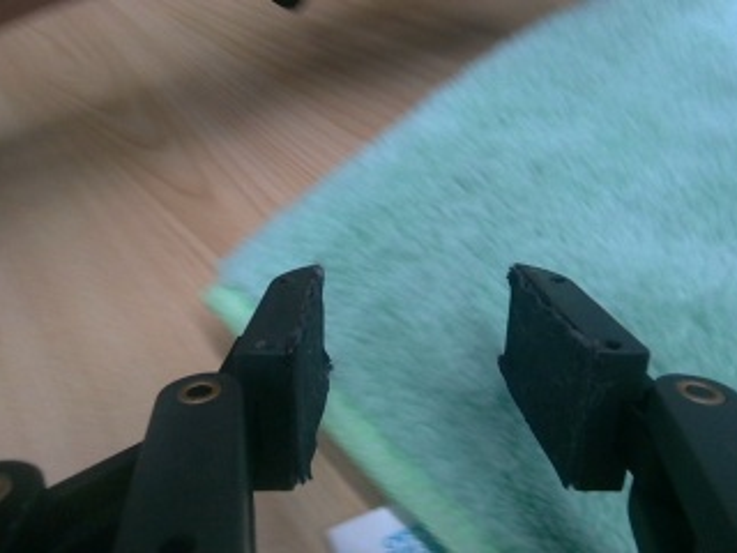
* **depth to point (199,125):** 20.2 centimetres
* **depth to point (90,70):** 24.5 centimetres
* **depth to point (330,141):** 18.3 centimetres
